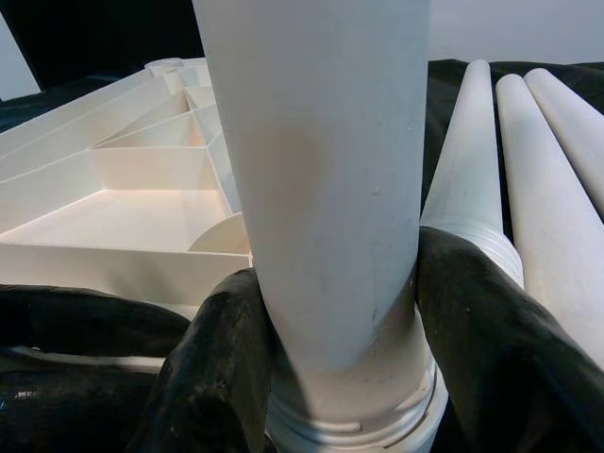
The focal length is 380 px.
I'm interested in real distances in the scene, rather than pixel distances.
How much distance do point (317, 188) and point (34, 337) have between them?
116 mm

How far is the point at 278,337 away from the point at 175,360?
25mm

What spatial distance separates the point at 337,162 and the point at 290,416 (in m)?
0.062

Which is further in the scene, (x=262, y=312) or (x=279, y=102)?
(x=262, y=312)

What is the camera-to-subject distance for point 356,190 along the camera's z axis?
0.065m

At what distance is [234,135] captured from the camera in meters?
0.063

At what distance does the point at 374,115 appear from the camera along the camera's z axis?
0.199 feet

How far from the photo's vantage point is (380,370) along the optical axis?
8.2 centimetres

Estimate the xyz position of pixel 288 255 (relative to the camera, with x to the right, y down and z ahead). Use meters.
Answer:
(-0.003, 0.006, 0.070)

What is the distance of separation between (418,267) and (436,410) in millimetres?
42

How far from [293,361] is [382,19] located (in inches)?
2.64

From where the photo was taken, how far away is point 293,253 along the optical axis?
0.069 m

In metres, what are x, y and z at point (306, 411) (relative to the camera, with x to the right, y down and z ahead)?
(0.001, 0.043, 0.087)

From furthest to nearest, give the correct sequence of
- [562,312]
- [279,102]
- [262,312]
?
[562,312] > [262,312] > [279,102]

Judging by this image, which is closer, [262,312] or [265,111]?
[265,111]

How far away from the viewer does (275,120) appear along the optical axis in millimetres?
59

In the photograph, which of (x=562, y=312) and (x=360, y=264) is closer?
(x=360, y=264)

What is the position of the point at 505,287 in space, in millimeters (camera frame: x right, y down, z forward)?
(35, 11, 66)

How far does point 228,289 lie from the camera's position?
0.265 feet

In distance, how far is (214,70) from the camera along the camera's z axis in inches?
2.43

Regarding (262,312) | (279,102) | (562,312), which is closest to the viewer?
(279,102)

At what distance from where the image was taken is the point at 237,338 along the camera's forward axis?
2.73 inches

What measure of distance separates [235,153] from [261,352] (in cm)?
4.1
